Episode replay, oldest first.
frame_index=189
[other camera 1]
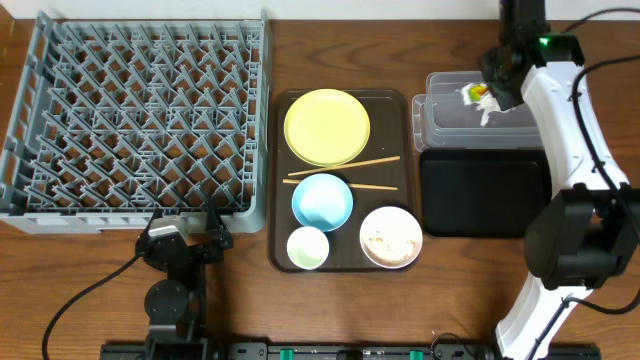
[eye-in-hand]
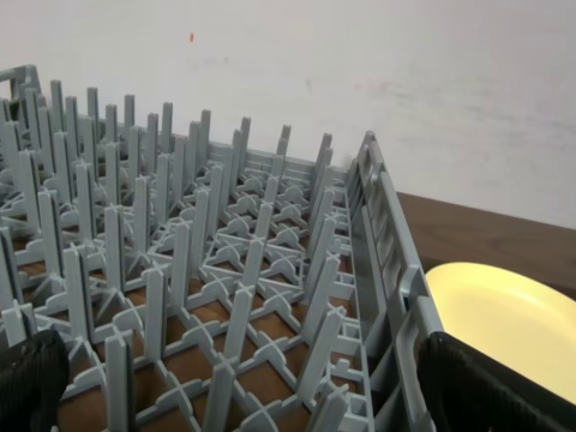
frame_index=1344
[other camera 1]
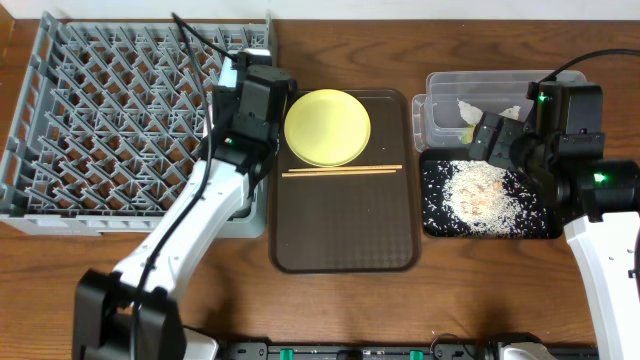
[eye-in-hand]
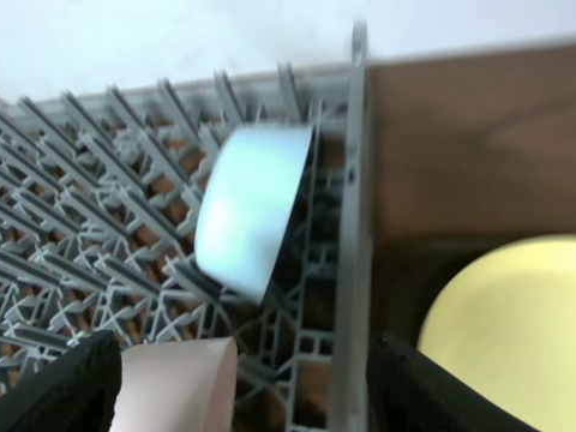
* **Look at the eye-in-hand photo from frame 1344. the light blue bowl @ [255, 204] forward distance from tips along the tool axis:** 0.120 meters
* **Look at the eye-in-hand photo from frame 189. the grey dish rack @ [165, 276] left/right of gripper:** Left
